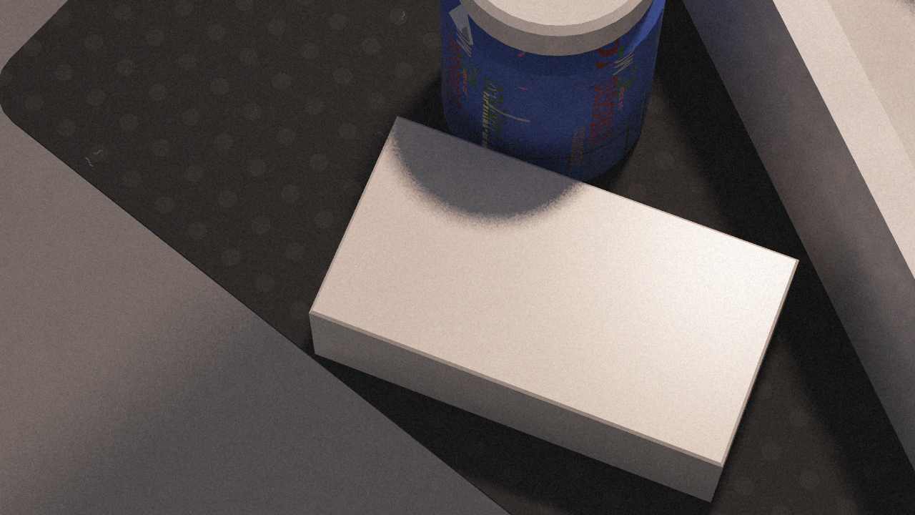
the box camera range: 0.668 meters
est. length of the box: 0.118 meters
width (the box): 0.071 meters
